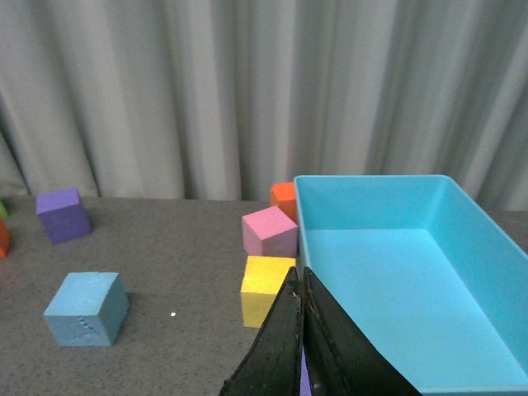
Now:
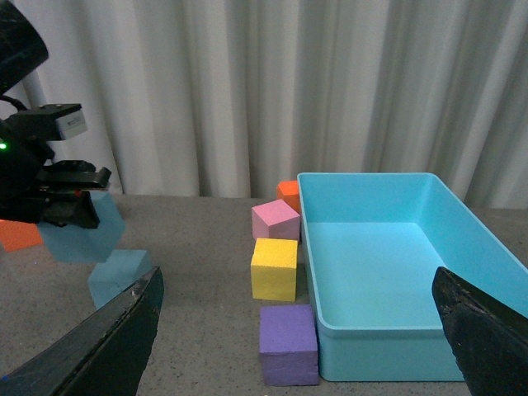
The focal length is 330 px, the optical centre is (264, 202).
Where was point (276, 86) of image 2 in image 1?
[269, 75]
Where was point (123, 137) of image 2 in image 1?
[96, 134]
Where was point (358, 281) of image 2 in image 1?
[365, 303]
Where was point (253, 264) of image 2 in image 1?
[244, 290]
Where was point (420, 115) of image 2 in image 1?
[431, 109]
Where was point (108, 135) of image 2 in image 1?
[79, 132]
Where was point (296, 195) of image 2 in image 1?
[293, 200]
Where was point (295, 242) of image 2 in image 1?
[292, 258]
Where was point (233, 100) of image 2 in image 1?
[219, 92]
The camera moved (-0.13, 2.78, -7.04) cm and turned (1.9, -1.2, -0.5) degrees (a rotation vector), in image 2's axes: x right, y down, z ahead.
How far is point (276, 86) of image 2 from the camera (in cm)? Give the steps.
Same point in image 1: (269, 75)
Lens distortion: small
Corrected for the turn = (269, 75) rotated by (-1.9, 1.2, 0.5) degrees = (277, 87)
Parallax in x = 277 - 276 = 1 px, too small to triangulate
Depth by eye: about 62.3 cm
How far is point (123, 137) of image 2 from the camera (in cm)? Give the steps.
Same point in image 1: (96, 134)
Lens distortion: small
Corrected for the turn = (96, 134) rotated by (-1.9, 1.2, 0.5) degrees = (106, 145)
Parallax in x = 106 - 123 = -17 px
Pixels from centre = 106 - 264 = -158 px
Depth = (focal length * move right - pixels from centre * move ahead) / parallax = (330 * (-0.13) - (-158) * (-7.04)) / (-17) = (-42.9 - 1112.32) / (-17) = -1155.22 / (-17) = 68.0 cm
